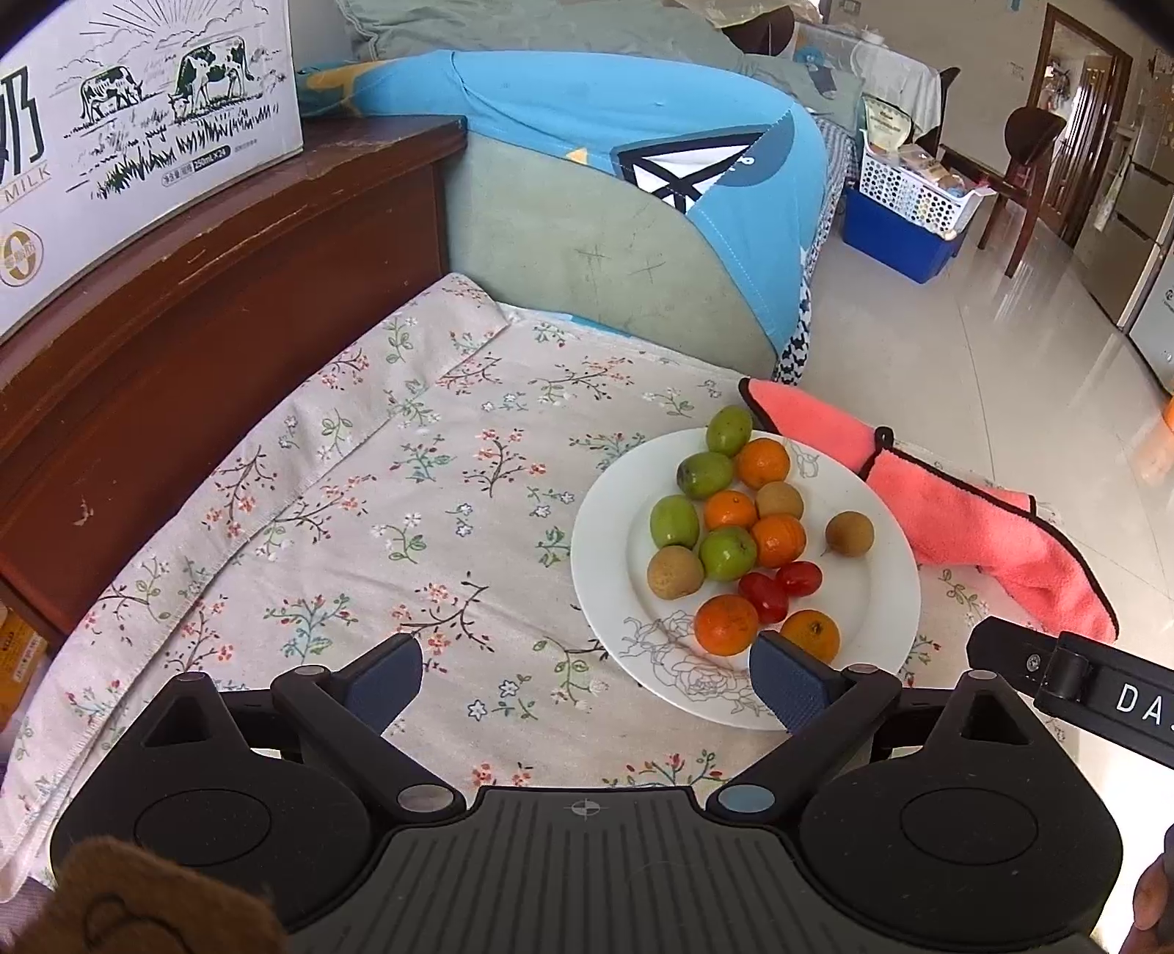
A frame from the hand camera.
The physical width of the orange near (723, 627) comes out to 0.031 m.
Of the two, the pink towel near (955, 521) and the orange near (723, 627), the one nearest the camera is the orange.
